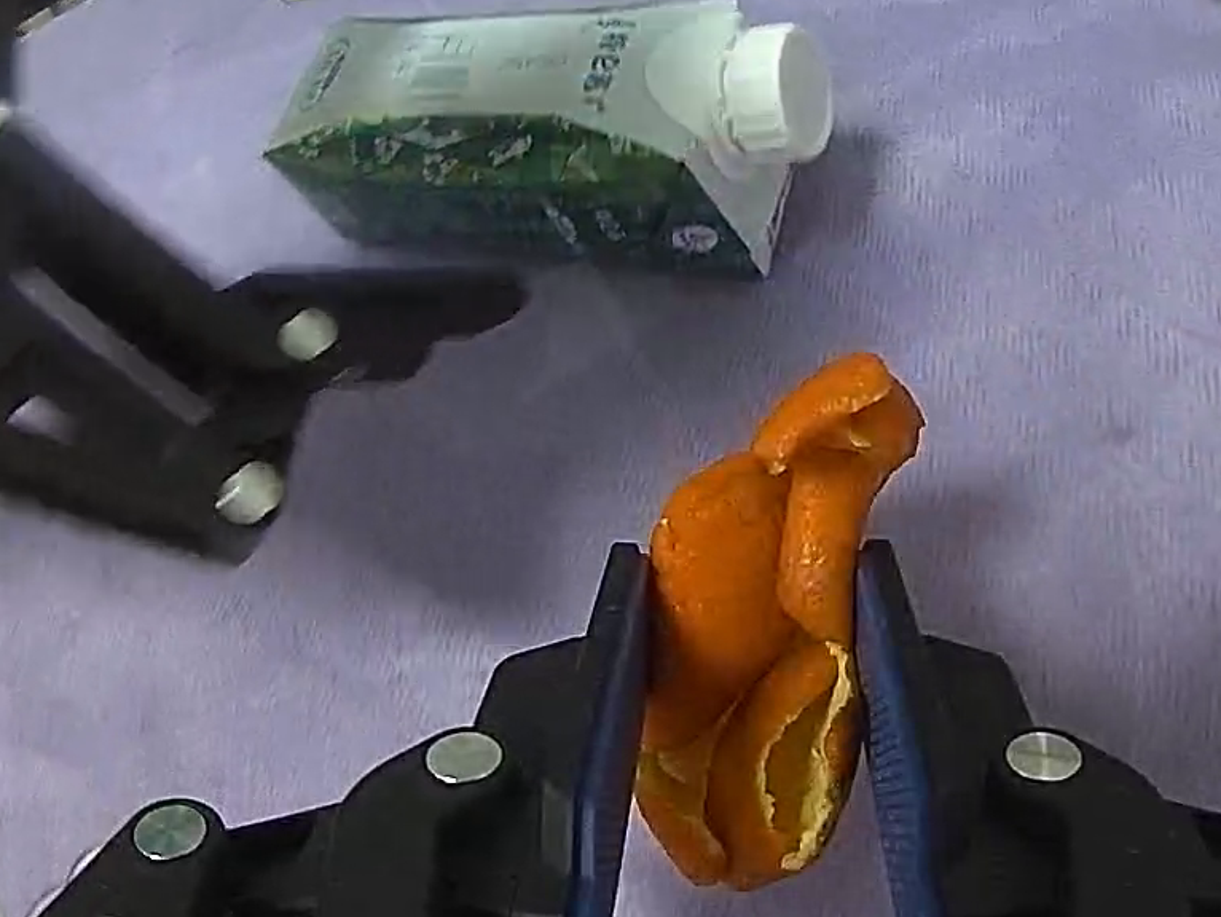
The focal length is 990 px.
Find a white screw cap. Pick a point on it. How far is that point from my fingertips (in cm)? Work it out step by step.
Where the fingertips would meet: at (757, 598), depth ≈ 12.9 cm
White screw cap: at (780, 110), depth ≈ 18.2 cm
Ahead = object depth - fingertip depth = 18.2 - 12.9 = 5.3 cm
Right of the fingertips ≈ 0.5 cm
Down from the fingertips ≈ -7.7 cm
Distance = √(ahead² + right² + down²) = √(5.3² + 0.5² + (-7.7)²) = 9.4 cm
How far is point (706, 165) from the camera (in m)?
0.187
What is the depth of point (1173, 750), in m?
0.127
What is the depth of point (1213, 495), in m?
0.151
